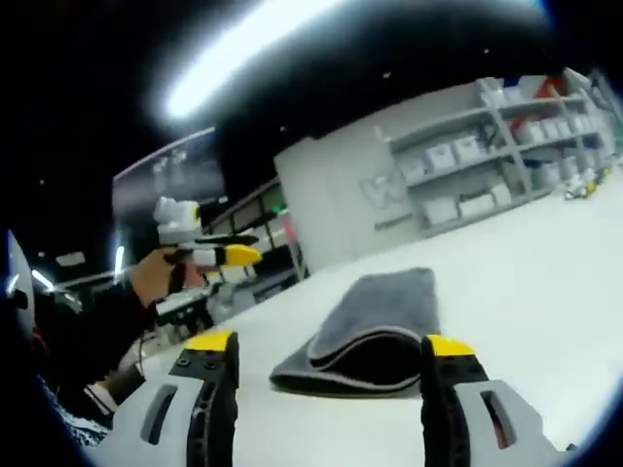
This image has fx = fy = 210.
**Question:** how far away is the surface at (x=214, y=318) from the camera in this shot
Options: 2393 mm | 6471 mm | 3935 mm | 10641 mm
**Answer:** 2393 mm

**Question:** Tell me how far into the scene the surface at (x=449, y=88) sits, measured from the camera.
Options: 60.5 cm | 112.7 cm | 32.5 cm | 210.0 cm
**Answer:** 210.0 cm

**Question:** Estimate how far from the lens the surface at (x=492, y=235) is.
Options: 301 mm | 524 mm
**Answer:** 524 mm

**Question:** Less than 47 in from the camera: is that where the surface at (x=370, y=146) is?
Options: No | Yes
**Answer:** No

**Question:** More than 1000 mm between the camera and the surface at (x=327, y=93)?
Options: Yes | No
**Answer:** Yes

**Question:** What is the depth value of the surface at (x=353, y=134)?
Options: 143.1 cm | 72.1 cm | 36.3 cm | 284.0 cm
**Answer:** 284.0 cm

